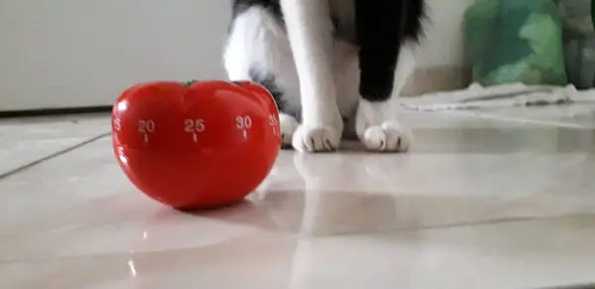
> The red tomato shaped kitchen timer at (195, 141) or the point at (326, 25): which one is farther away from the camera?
The point at (326, 25).
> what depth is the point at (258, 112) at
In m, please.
0.438 m.
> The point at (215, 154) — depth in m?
0.425 m.
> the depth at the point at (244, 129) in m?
0.430 m.
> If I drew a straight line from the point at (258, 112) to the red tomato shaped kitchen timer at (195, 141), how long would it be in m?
0.032 m.
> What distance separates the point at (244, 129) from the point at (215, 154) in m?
0.017 m.
